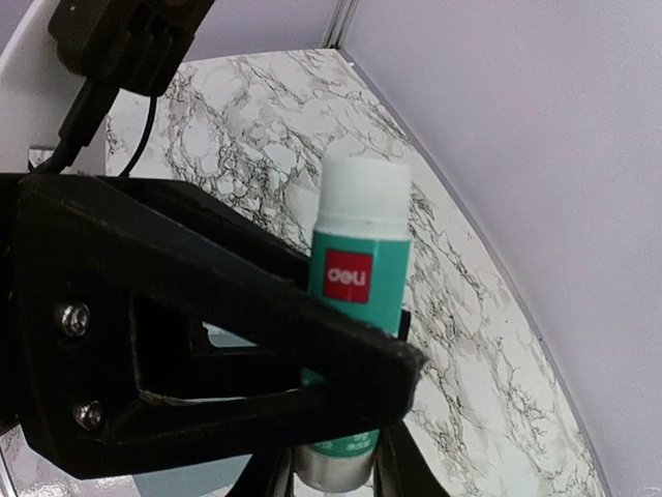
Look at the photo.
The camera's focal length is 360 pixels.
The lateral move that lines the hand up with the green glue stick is 0.5 cm right.
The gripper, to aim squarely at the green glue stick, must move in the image up.
